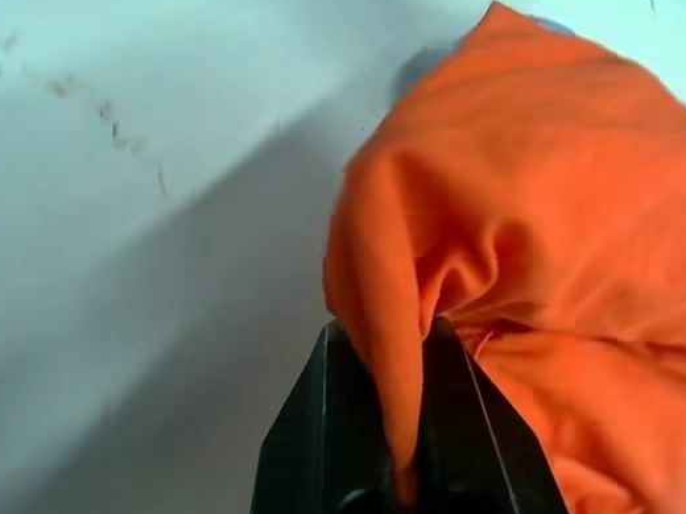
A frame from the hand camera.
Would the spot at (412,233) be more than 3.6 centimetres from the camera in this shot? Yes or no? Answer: yes
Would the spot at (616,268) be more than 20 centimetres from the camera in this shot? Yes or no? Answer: no
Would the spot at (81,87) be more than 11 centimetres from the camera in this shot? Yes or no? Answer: yes
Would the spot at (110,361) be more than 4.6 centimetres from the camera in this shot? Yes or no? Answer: yes
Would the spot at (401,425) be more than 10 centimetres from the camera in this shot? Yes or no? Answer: no
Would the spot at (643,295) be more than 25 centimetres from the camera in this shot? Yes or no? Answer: no
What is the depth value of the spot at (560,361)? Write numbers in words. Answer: ten centimetres
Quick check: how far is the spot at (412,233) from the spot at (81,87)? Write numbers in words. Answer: eleven centimetres
